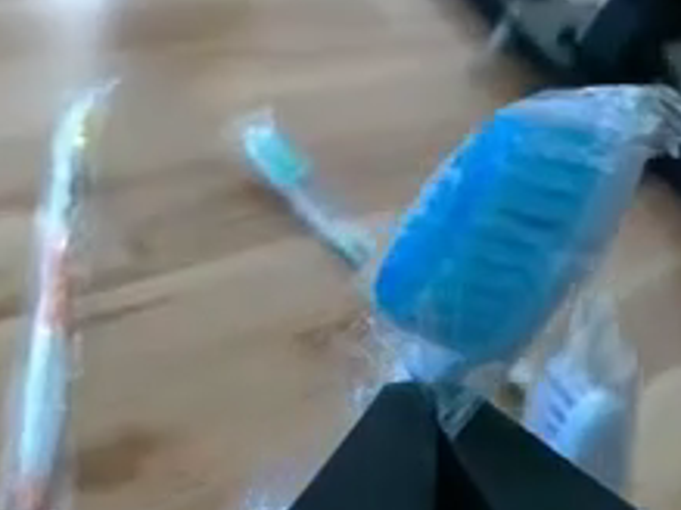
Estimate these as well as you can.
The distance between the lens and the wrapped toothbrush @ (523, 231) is 4.0 inches.
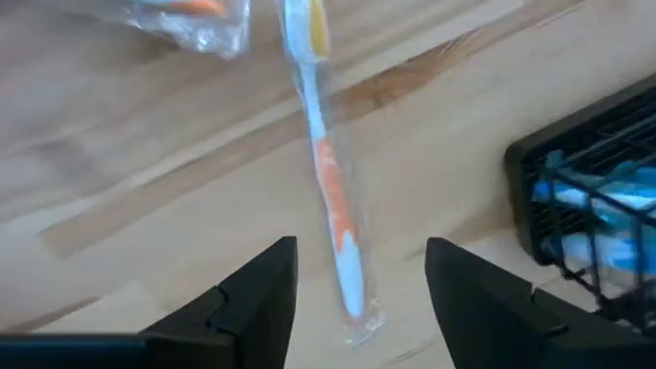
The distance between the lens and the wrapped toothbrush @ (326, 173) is 7.3 inches.
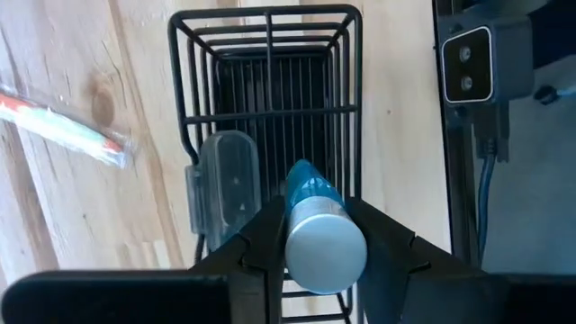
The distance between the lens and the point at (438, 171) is 9.0 inches.
